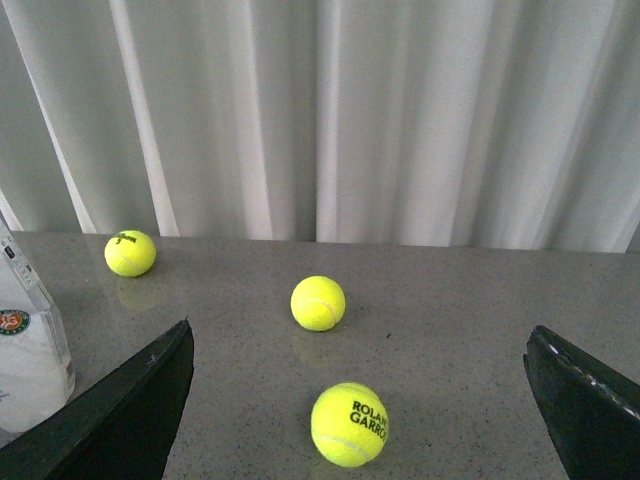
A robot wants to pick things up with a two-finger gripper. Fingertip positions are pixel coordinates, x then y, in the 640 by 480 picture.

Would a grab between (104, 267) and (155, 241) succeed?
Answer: Yes

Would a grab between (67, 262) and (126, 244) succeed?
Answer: No

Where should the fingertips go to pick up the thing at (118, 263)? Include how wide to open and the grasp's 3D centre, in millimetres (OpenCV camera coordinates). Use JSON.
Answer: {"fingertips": [[102, 264], [159, 246]], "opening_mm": 83, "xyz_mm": [-278, 15, 586]}

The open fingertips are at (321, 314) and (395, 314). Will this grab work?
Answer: No

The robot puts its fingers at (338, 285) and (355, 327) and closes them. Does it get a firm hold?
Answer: No

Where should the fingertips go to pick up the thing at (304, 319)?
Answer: [[282, 306], [355, 305]]

